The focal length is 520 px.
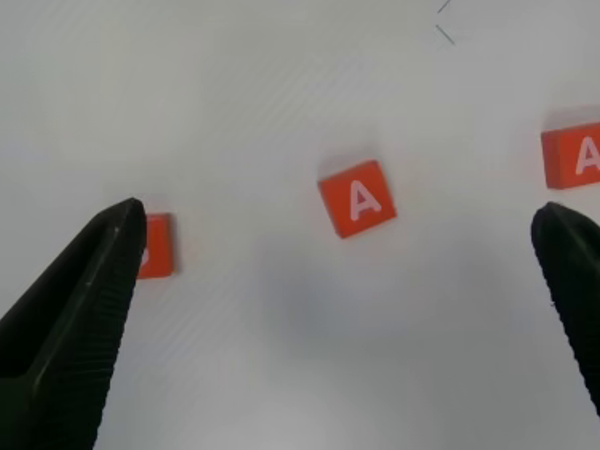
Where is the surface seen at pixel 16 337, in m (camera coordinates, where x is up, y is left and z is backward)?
(-0.018, 0.046, -0.082)

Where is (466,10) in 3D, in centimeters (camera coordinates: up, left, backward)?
(10.6, -8.3, -25.7)

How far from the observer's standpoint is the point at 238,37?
24.7cm

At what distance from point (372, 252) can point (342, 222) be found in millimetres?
28

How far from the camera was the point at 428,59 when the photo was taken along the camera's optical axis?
0.846 ft

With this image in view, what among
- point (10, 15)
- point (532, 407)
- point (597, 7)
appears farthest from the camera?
point (532, 407)

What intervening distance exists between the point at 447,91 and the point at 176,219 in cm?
15.0

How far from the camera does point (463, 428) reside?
28.3 centimetres

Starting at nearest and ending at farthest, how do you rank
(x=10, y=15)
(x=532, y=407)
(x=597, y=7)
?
(x=10, y=15) → (x=597, y=7) → (x=532, y=407)

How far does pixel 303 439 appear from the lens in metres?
0.274

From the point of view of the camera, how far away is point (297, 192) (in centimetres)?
25.9

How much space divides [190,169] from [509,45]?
0.172 metres

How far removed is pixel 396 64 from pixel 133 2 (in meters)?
0.129

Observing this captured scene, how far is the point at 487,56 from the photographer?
26.1 centimetres

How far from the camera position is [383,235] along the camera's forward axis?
266mm

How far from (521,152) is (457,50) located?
6.2 cm

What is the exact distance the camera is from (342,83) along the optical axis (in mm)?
255

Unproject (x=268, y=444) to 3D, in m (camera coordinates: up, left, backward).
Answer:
(-0.117, 0.017, -0.272)

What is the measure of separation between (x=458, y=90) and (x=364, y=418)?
179 mm

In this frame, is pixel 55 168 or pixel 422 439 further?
pixel 422 439

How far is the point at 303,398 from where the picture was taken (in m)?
0.272

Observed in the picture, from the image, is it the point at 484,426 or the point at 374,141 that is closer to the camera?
the point at 374,141

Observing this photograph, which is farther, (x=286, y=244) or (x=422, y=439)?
(x=422, y=439)
